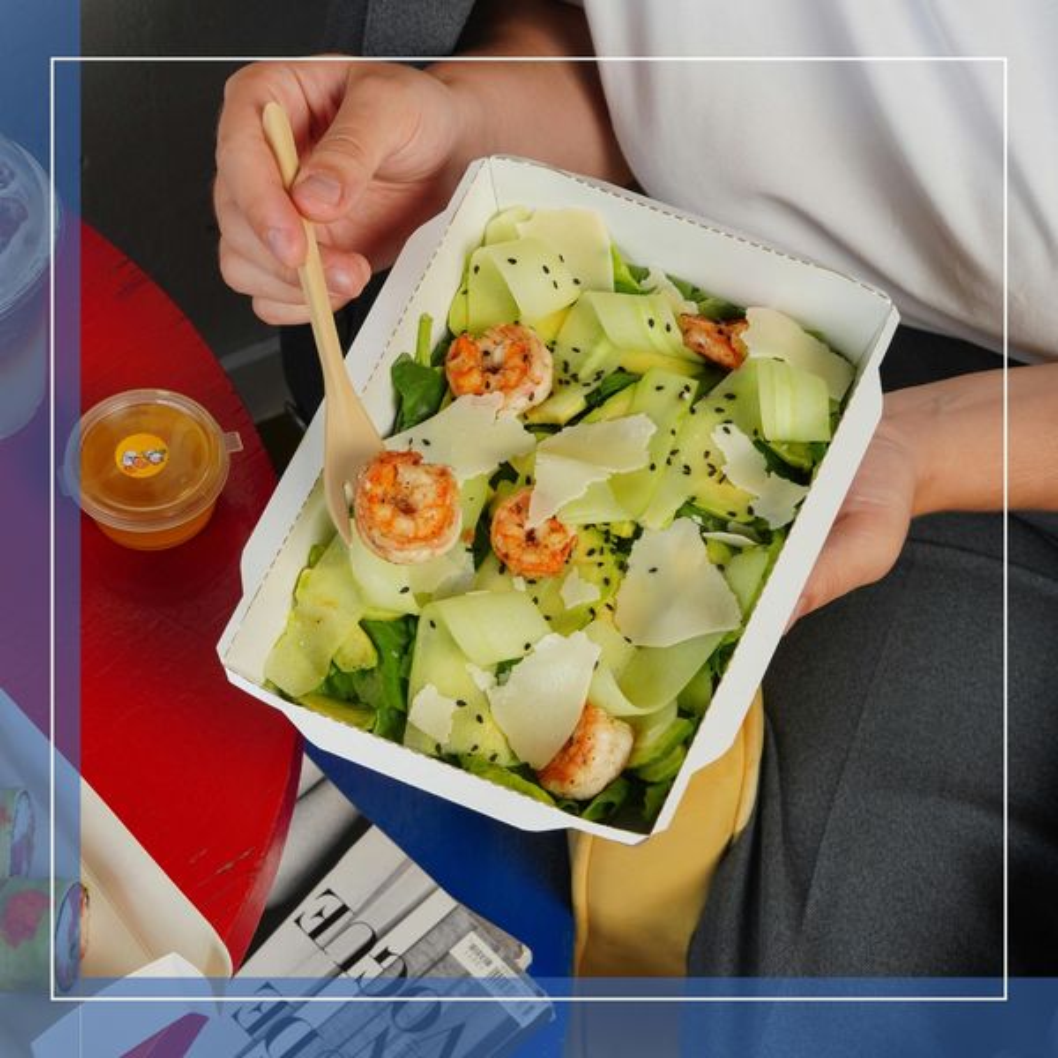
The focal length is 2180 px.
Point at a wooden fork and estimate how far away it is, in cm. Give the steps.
Position in the image: (337, 381)
Edge pixels: (274, 103), (351, 540)
Size in pixels = √((351 - 274)² + (540 - 103)²) = 444 px
Real size ≈ 15.0 cm
Distance = focal length · real size / size in pixels = 2180 · 15.0 / 444 = 73.6 cm
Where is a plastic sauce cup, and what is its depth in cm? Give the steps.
Position in the image: (149, 466)
Edge pixels: (67, 475), (240, 448)
Size in pixels = √((240 - 67)² + (475 - 448)²) = 175 px
Real size ≈ 6.6 cm
Distance = focal length · real size / size in pixels = 2180 · 6.6 / 175 = 82.2 cm
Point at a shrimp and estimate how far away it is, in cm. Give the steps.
Position in the image: (406, 506)
Edge pixels: (378, 455), (434, 556)
Size in pixels = √((434 - 378)² + (556 - 455)²) = 115 px
Real size ≈ 3.8 cm
Distance = focal length · real size / size in pixels = 2180 · 3.8 / 115 = 72.0 cm
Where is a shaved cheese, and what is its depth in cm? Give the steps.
Position in the image: (468, 436)
Edge pixels: (387, 443), (529, 432)
Size in pixels = √((529 - 387)² + (443 - 432)²) = 142 px
Real size ≈ 5.0 cm
Distance = focal length · real size / size in pixels = 2180 · 5.0 / 142 = 76.8 cm
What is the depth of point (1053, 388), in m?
0.866
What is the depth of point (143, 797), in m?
0.776
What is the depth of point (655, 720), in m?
0.731
